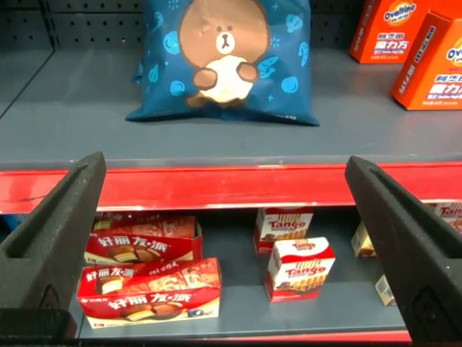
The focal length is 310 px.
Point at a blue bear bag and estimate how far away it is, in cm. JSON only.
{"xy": [222, 70], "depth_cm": 30.3}
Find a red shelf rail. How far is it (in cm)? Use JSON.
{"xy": [229, 187], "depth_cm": 30.5}
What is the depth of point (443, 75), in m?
0.35
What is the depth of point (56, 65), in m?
0.46
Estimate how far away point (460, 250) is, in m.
0.08
